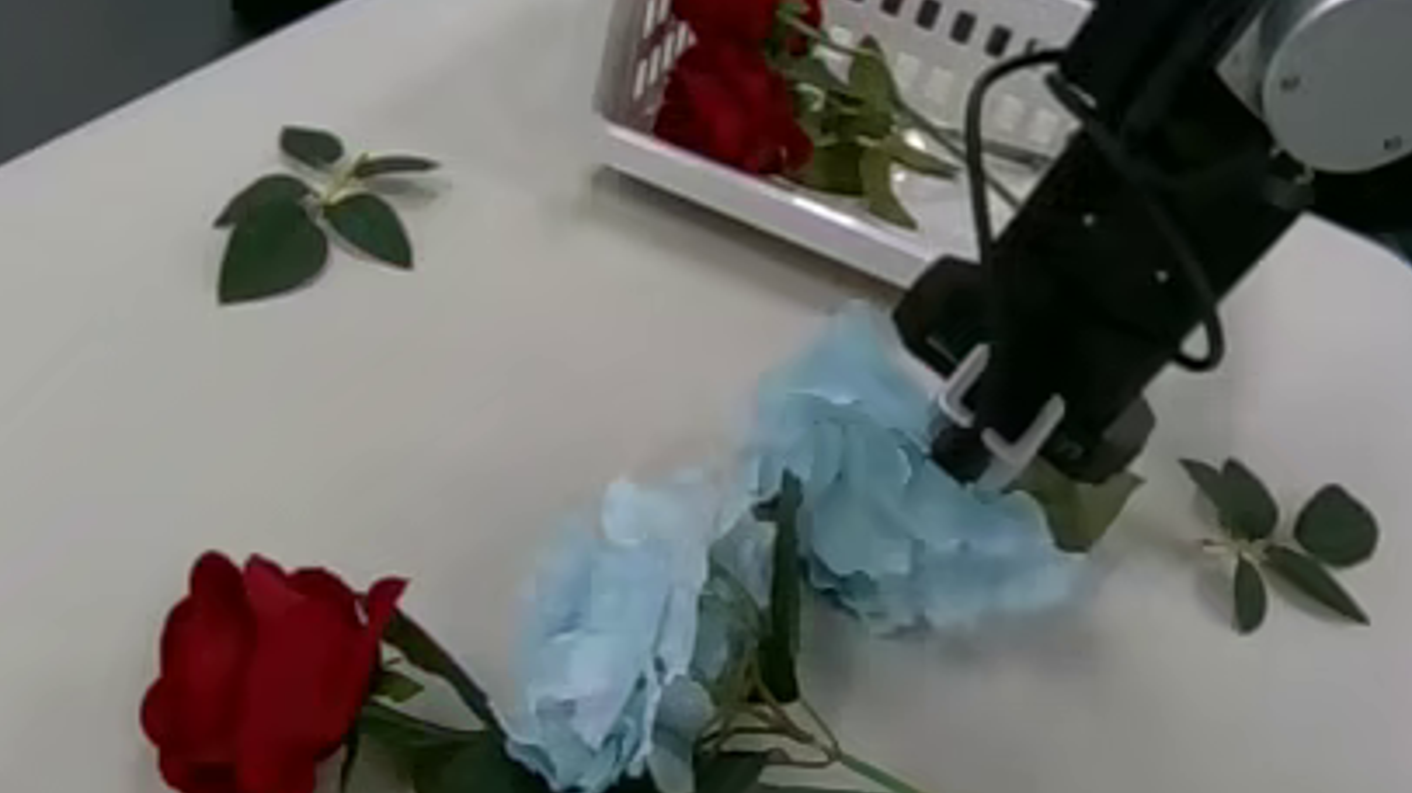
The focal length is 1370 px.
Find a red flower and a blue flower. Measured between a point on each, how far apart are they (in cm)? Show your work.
Red flower: at (252, 683), depth ≈ 40.5 cm
Blue flower: at (874, 506), depth ≈ 54.2 cm
Offset across the image ≈ 21.0 cm
Depth offset = 54.2 - 40.5 = 13.7 cm
Distance = sqrt(offset across the image^2 + depth offset^2) = sqrt(21.0^2 + 13.7^2) = 25.1 cm
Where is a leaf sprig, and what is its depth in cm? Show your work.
Position in the image: (276, 234)
Edge pixels: (227, 206), (413, 251)
Size in pixels = sqrt((413 - 227)^2 + (251 - 206)^2) = 191 px
Actual size ≈ 9.1 cm
Distance from the camera = focal length * actual size / size in pixels = 1370 * 9.1 / 191 = 65.3 cm
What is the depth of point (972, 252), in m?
0.806
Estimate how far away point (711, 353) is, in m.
0.688
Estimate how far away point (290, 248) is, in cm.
65.3
